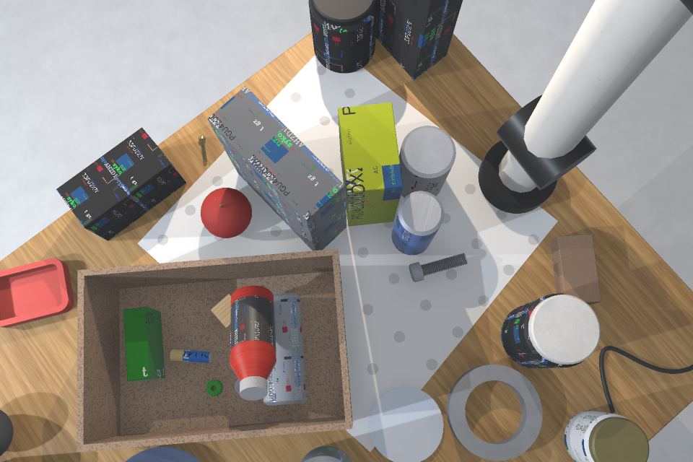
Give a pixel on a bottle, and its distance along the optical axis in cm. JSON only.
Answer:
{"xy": [253, 339], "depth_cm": 72.5}

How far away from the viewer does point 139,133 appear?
0.829 m

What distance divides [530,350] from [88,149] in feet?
4.475

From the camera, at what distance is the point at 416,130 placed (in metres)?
0.785

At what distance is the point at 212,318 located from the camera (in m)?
0.857

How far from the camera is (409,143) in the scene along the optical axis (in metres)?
0.781

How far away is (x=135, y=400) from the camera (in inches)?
32.90

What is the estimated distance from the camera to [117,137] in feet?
5.645

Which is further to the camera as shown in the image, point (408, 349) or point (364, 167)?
point (408, 349)

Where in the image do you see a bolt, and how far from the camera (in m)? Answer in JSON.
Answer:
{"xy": [435, 266], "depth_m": 0.854}

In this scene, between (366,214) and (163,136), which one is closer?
(366,214)

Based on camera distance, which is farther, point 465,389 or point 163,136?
point 163,136

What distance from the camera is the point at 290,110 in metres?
0.921

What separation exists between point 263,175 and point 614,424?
47.7 centimetres

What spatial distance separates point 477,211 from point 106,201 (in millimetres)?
480

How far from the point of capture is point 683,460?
1538 mm

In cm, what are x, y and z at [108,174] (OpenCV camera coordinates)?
(-29.6, -7.1, 81.8)

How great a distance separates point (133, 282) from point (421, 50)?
0.473 metres

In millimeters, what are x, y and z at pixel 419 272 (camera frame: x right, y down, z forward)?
(94, 54, 846)
